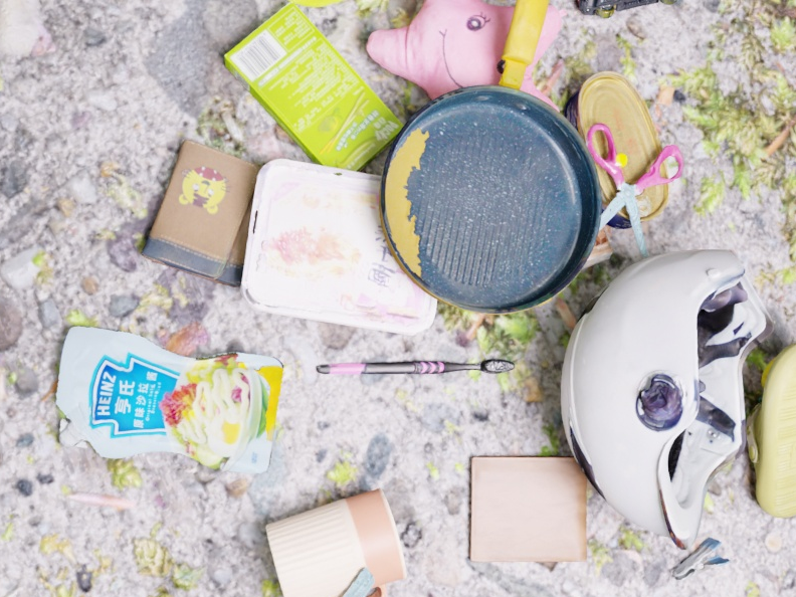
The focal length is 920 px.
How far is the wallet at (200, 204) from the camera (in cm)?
82.9
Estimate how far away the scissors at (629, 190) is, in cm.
85.9
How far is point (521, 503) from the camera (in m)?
0.865
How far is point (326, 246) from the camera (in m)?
0.804
